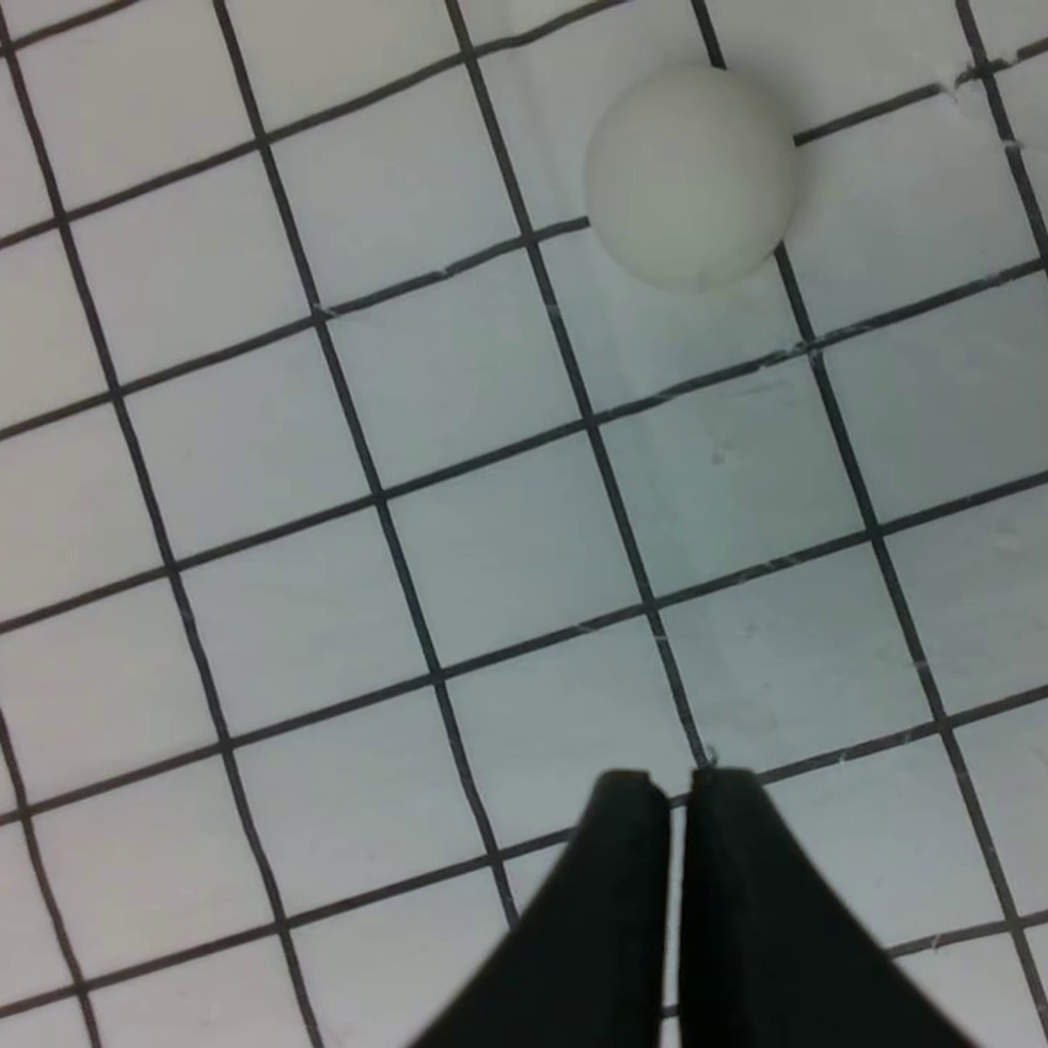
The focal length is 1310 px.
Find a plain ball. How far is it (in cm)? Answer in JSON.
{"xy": [693, 172], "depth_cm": 24.1}
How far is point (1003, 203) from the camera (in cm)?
25.6
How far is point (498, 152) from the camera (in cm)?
26.8
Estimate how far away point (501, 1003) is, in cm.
7.8
